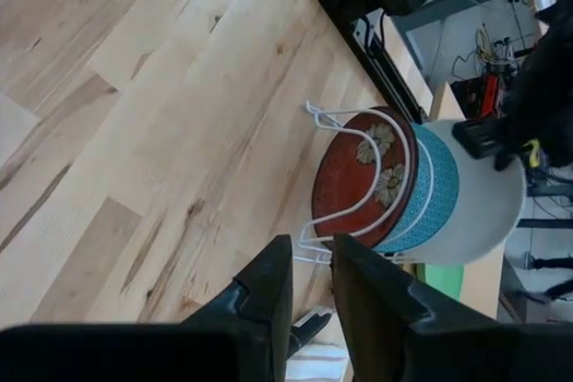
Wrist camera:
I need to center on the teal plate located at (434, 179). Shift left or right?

right

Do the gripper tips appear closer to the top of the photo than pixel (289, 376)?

yes

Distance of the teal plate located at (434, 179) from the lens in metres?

0.498

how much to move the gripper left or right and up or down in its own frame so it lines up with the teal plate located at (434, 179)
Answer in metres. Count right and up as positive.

(0.214, -0.098)

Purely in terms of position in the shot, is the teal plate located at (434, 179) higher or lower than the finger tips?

higher

